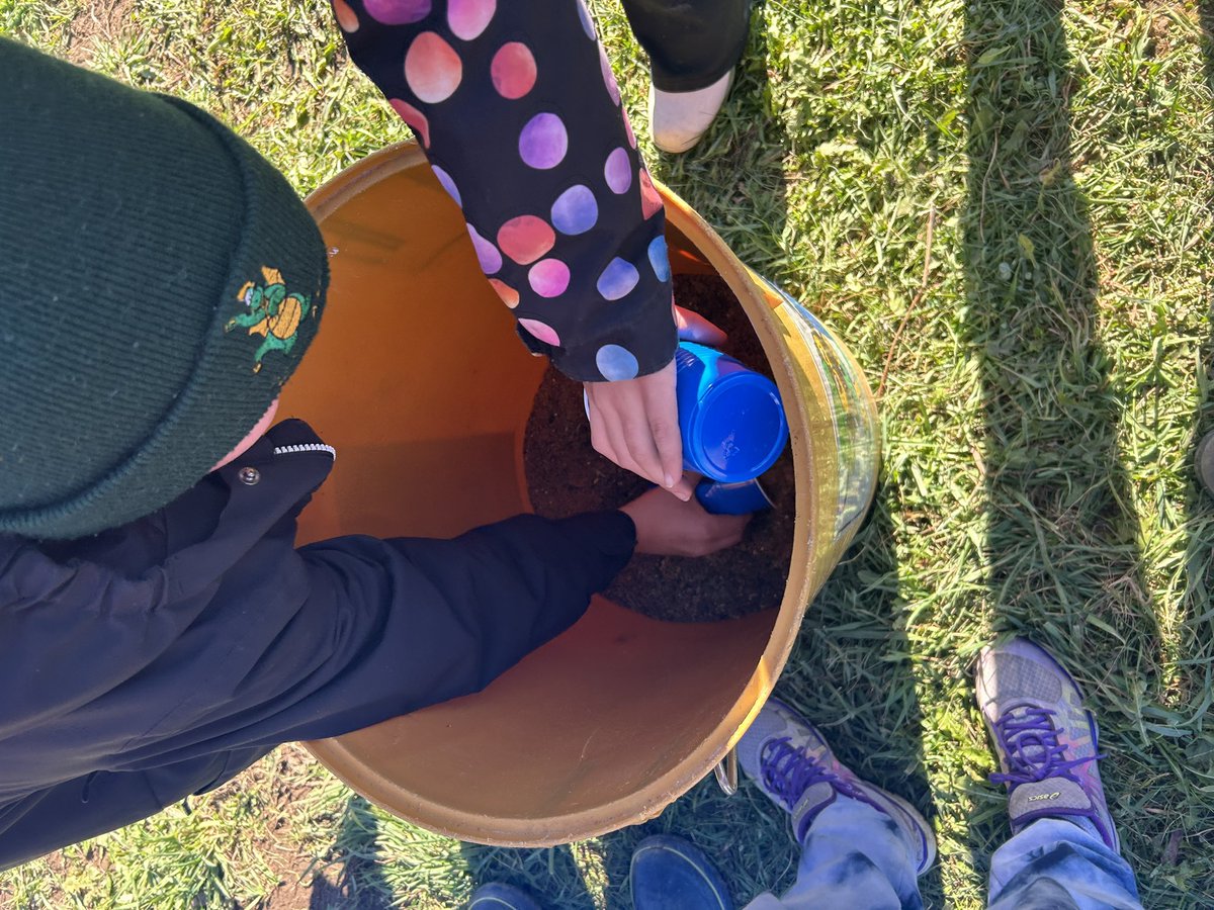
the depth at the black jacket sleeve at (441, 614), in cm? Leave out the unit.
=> 81.4
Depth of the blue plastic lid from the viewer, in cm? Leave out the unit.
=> 80.1
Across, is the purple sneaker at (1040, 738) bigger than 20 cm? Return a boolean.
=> False
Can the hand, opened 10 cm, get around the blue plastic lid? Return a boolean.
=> True
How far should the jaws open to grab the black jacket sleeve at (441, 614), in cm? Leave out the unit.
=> 11.7
